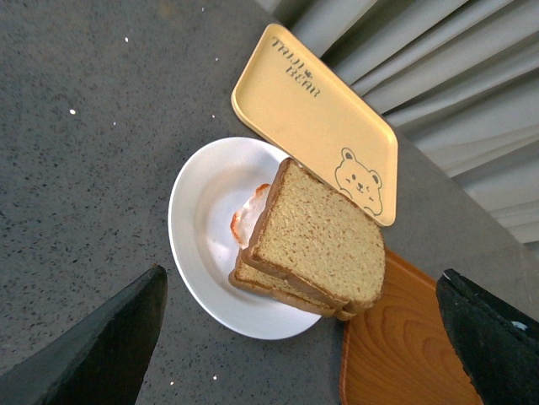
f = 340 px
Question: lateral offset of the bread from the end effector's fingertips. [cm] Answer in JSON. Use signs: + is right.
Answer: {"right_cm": 4}

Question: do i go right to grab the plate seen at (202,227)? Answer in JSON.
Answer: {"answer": false}

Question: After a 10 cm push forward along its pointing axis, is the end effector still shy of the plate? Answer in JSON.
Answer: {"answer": true}

